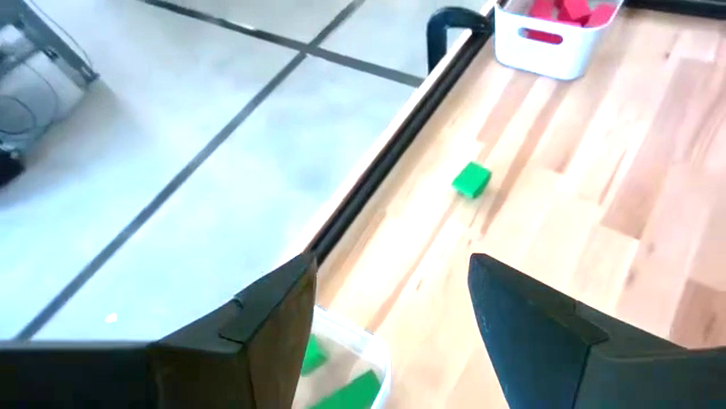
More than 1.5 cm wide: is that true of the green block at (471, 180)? Yes
